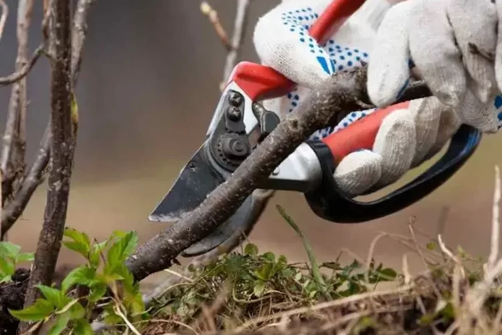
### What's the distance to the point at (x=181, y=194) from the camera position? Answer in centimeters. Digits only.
51.5

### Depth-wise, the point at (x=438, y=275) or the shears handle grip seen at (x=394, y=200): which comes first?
point at (x=438, y=275)

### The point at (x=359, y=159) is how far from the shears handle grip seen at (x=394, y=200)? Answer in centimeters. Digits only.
4.8

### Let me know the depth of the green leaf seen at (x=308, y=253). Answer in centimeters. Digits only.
51.9

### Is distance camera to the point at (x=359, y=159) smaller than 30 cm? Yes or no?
no

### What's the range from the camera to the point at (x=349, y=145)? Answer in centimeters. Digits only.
56.4

